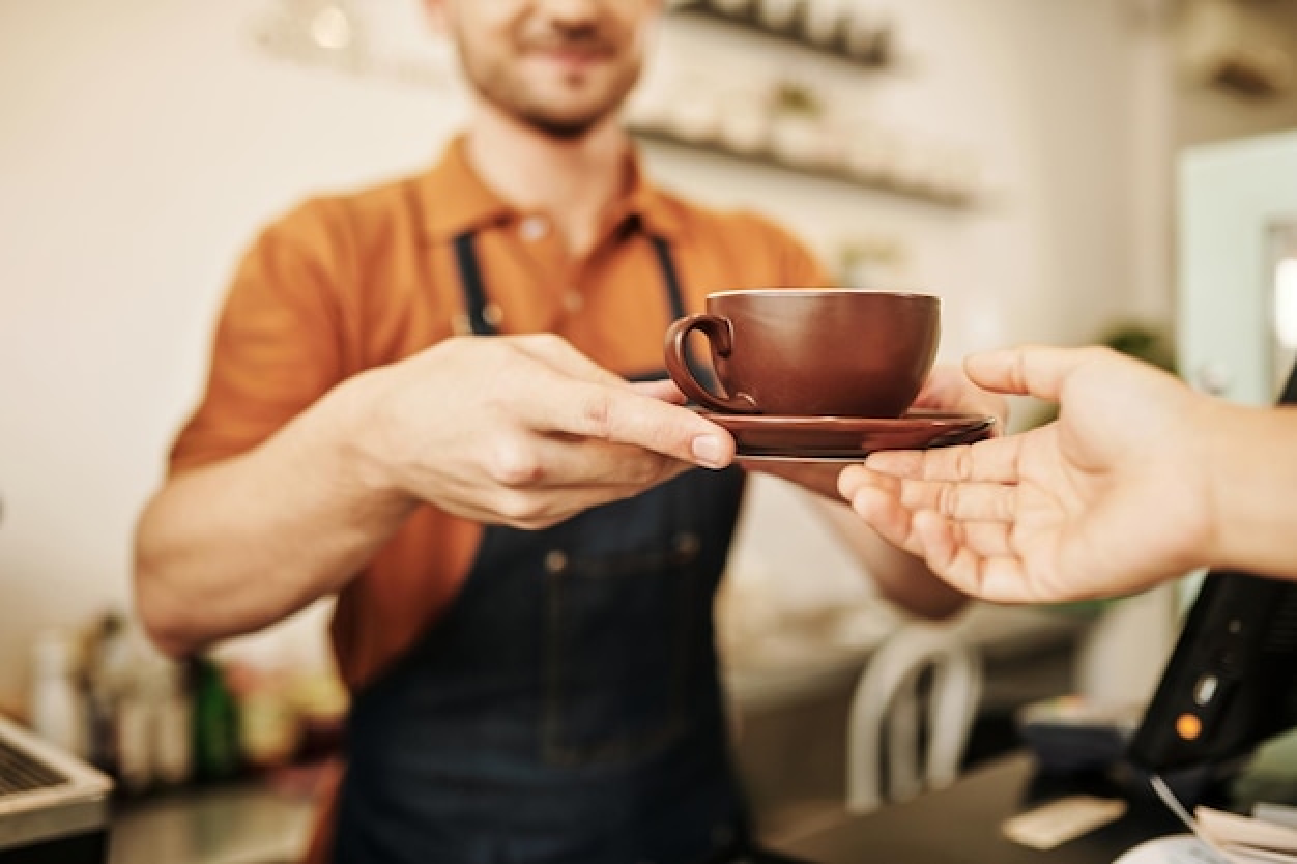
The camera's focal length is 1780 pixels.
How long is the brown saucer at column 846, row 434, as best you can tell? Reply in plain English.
The span of the brown saucer at column 846, row 434 along its longest direction is 14.6 cm.
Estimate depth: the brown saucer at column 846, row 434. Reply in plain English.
The distance between the lens and the brown saucer at column 846, row 434 is 88.8 cm.
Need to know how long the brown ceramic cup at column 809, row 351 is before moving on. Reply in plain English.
The actual length of the brown ceramic cup at column 809, row 351 is close to 14.2 cm.
